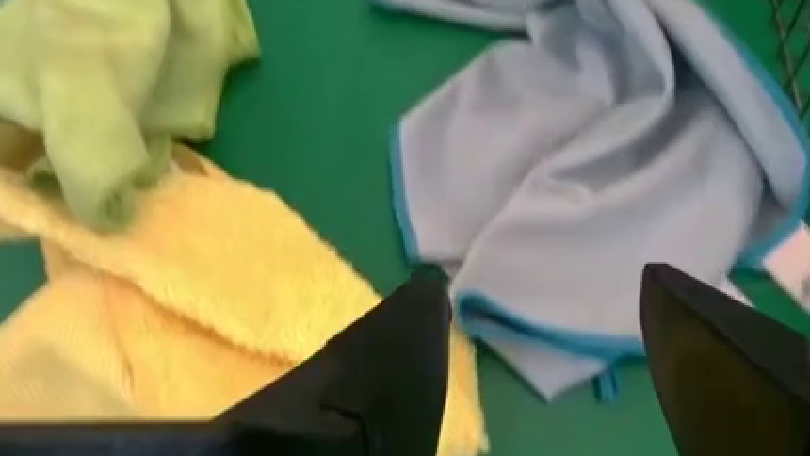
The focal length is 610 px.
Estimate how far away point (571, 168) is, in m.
0.28
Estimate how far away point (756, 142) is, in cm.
27.1
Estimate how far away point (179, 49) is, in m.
0.29
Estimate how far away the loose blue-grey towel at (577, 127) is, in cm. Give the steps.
Physical size ≈ 17.5 cm
Opposite edges: (439, 266), (700, 5)
Apparent size = √((700 - 439)² + (266 - 5)²) = 369 px
Depth = focal length · physical size / apparent size = 610 · 17.5 / 369 = 28.9 cm
